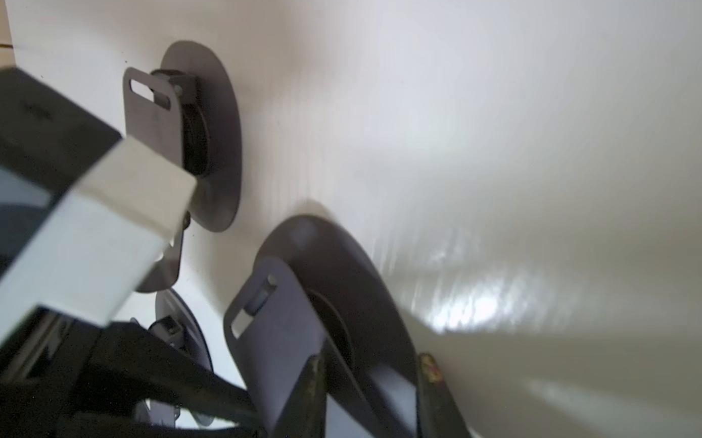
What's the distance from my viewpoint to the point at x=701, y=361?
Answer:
6.0cm, roughly.
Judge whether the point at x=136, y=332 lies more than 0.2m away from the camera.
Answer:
No
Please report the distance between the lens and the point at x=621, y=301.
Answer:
It's roughly 6.6cm from the lens.
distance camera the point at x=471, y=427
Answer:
The depth is 9.7cm.
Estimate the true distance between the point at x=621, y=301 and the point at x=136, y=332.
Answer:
It comes to 16.4cm.
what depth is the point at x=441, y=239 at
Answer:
About 8.8cm from the camera.
